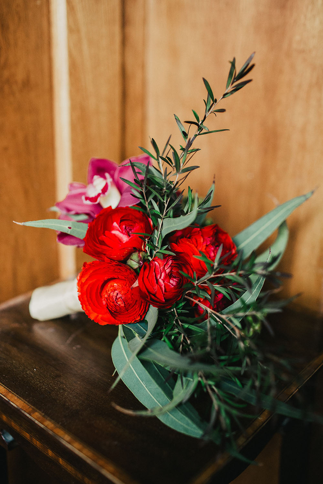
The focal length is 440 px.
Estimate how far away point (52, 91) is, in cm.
56.3
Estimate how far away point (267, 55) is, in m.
0.526
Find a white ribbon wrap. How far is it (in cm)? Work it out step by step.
Pixel: (55, 301)
Edges: (29, 309), (77, 293)
Size in pixels = √((77 - 29)² + (309 - 293)²) = 51 px
True size ≈ 5.6 cm
Distance from the camera = focal length × true size / size in pixels = 440 × 5.6 / 51 = 48.3 cm
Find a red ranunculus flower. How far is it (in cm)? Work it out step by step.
Pixel: (110, 293)
Edges: (83, 267), (140, 320)
Size in pixels = √((140 - 83)² + (320 - 267)²) = 78 px
True size ≈ 6.7 cm
Distance from the camera = focal length × true size / size in pixels = 440 × 6.7 / 78 = 37.8 cm
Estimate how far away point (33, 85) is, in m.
0.539
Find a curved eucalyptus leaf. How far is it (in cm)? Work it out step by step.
Pixel: (154, 389)
Edges: (112, 345), (199, 437)
Size in pixels = √((199 - 112)² + (437 - 345)²) = 127 px
True size ≈ 10.4 cm
Distance from the camera = focal length × true size / size in pixels = 440 × 10.4 / 127 = 36.0 cm
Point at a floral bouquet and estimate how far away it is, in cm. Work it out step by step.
Pixel: (176, 283)
Edges: (135, 158), (231, 449)
Size in pixels = √((231 - 135)² + (449 - 158)²) = 306 px
True size ≈ 26.2 cm
Distance from the camera = focal length × true size / size in pixels = 440 × 26.2 / 306 = 37.7 cm
